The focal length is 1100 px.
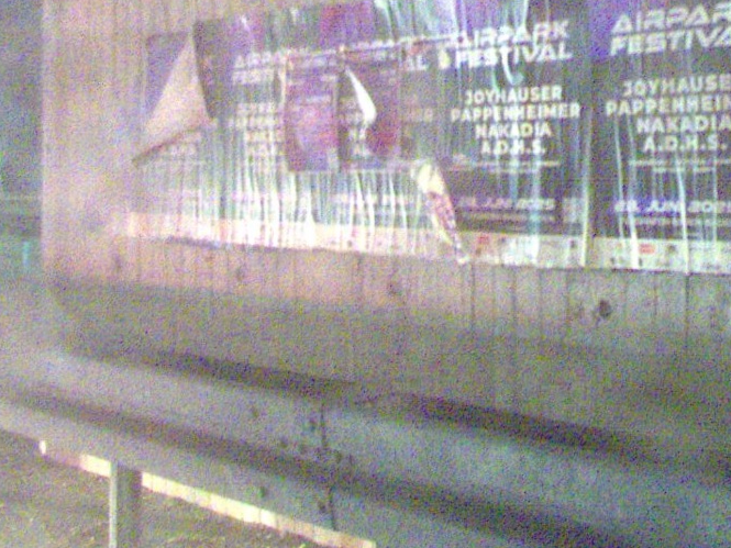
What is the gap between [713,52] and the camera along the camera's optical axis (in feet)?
8.95

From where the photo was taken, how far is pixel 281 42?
4058 millimetres

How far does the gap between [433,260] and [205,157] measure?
1.30 meters

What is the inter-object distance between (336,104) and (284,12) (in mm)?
465

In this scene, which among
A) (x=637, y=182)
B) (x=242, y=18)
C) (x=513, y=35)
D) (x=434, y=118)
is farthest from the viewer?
(x=242, y=18)

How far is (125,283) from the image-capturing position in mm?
4783

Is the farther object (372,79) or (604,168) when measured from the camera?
(372,79)

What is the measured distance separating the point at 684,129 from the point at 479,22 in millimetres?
779

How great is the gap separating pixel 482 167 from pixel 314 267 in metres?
0.80

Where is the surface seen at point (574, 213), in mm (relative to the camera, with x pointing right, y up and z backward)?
(603, 166, -3106)

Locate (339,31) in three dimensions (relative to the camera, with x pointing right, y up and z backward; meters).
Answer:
(-0.09, 0.82, -3.79)

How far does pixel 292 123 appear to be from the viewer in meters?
3.92

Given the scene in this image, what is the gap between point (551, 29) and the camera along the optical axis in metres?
3.11

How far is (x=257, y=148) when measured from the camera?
408cm

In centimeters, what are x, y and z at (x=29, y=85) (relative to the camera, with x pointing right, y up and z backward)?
(-151, 84, -512)

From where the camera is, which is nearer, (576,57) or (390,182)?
(576,57)

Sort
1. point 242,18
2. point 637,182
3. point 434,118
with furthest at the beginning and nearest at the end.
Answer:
point 242,18
point 434,118
point 637,182

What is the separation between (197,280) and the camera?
4.37 m

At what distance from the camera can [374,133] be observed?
3665 mm

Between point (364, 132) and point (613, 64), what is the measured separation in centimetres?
103

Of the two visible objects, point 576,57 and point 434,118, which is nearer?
point 576,57

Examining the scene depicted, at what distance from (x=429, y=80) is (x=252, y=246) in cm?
103

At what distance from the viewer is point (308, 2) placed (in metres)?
3.93
